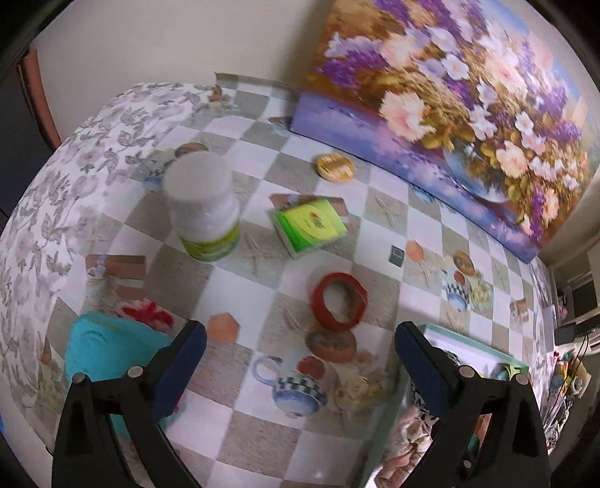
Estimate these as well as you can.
So how far away from us is the surface at <189, 357> in this picture in cm? Number only.

8.6

Check whether the surface at <309, 112> lies at a greater depth than the surface at <266, 261>.

Yep

What's the z-distance of the surface at <196, 280> from the camera in cm? Number only.

20.9

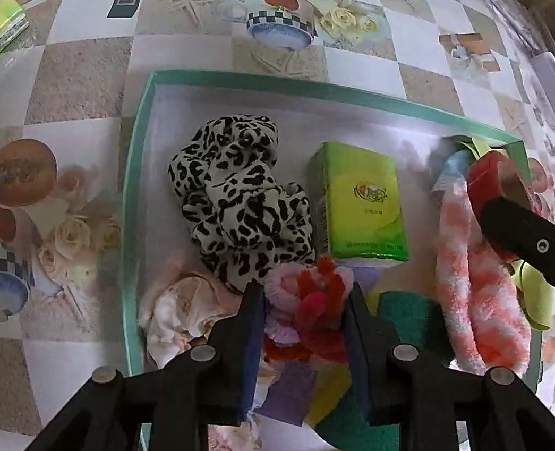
So how far away from us is the surface at <181, 190> in this picture in cm? Number only.

14.7

Check whether the surface at <83, 271> lies at a greater depth than the surface at <480, 67>.

Nope

What's the z-distance of the surface at <371, 171> from the camera in cm? Number only.

16.8

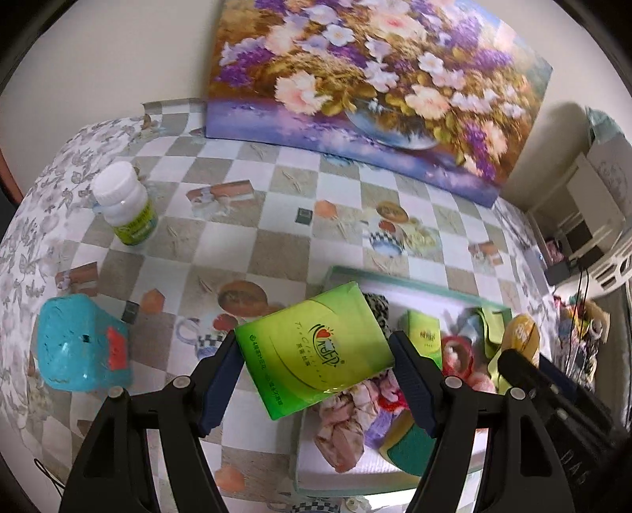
So how far away from us is the surface at <420, 147> in this picture in cm? Number only.

34.8

Check whether the surface at <190, 94> lies at a greater depth than the surface at <250, 348>.

Yep

What's the z-distance of the surface at <433, 118> from the camera in cm? Number only.

30.7

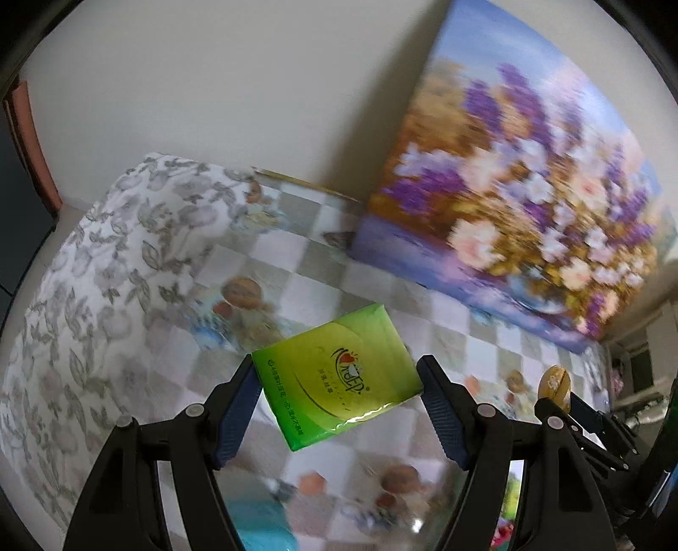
So how far away from us is the surface at <451, 366> in this picture in cm? Number only.

32.0

Check whether the surface at <344, 279> lies at a greater depth than the surface at <201, 328>.

Yep

What's the z-distance of the surface at <516, 304> from the camera in cm? Number only.

35.0

